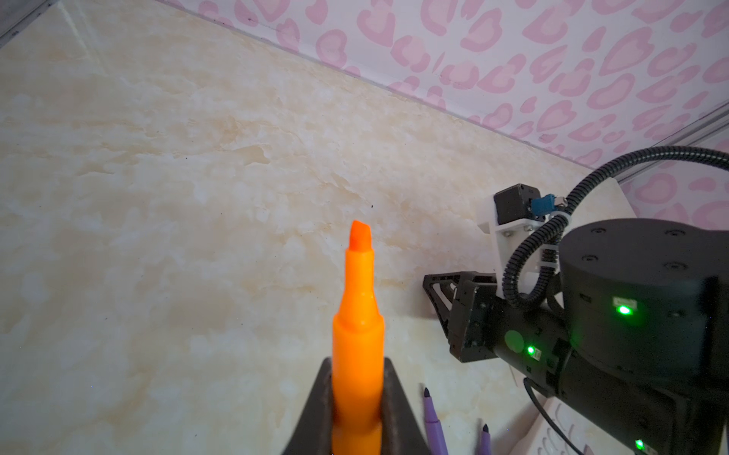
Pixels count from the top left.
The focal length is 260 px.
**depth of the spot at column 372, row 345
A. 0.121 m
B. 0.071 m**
B

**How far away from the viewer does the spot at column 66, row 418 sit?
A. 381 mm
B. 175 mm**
B

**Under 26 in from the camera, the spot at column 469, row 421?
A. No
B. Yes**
B

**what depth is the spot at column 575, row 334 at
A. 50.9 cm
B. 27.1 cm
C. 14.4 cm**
C

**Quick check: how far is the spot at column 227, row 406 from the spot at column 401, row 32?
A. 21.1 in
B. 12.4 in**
A

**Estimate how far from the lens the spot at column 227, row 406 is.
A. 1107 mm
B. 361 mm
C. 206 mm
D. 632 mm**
C

